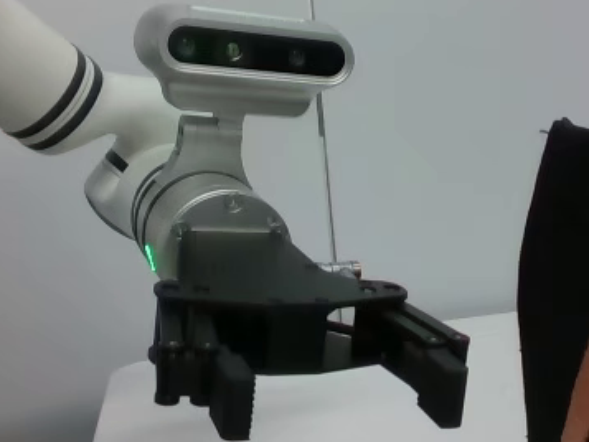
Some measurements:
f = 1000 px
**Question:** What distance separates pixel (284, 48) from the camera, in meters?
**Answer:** 0.448

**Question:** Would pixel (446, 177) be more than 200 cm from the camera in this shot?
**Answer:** no

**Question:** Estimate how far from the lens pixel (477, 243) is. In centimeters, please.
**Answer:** 86.9

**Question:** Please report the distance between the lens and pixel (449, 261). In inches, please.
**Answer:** 34.2

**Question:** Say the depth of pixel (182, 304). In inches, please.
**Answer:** 14.8

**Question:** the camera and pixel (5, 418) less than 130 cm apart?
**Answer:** yes

